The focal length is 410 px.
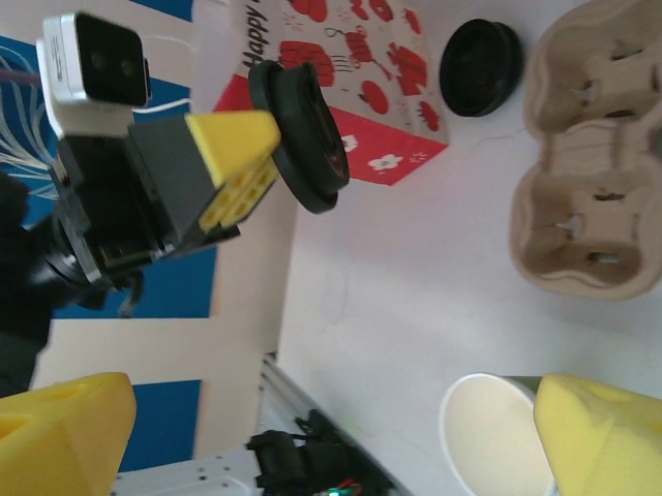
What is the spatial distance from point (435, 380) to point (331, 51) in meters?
0.367

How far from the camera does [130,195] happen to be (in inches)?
7.94

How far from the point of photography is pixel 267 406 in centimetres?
82.2

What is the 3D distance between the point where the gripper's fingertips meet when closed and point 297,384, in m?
0.675

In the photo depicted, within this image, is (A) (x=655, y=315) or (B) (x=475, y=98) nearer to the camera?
(A) (x=655, y=315)

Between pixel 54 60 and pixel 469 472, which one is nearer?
pixel 54 60

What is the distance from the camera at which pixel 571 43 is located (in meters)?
0.315

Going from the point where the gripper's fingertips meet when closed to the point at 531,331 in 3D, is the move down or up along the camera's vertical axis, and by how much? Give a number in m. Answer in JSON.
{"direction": "down", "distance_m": 0.042}

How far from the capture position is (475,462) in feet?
0.957

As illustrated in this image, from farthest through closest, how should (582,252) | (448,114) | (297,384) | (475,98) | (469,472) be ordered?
1. (297,384)
2. (448,114)
3. (475,98)
4. (582,252)
5. (469,472)

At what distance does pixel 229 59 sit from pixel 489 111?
253 mm

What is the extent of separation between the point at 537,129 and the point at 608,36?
0.257ft

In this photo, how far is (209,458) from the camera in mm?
486

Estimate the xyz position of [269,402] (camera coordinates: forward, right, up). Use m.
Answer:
(0.813, -0.119, -0.310)

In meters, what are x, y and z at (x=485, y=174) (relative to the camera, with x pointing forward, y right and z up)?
(0.423, 0.164, 0.077)

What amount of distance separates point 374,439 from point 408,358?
5.21 inches

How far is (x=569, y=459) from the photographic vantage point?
0.269ft

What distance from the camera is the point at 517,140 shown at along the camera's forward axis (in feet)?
1.292

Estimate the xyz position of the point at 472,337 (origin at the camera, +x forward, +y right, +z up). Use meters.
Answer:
(0.421, 0.149, -0.093)

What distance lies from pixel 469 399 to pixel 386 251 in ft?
0.893

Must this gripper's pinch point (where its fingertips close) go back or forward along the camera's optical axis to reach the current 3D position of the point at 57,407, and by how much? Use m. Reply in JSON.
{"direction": "back", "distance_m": 0.020}

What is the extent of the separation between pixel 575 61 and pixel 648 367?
24.1 centimetres

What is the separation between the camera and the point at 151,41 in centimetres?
66.4

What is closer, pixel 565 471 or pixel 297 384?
pixel 565 471

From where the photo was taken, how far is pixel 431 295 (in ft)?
1.554

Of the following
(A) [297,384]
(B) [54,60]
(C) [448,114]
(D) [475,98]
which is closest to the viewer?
(B) [54,60]

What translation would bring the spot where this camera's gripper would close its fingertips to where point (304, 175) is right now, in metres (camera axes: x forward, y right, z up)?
(0.114, -0.014, 0.071)
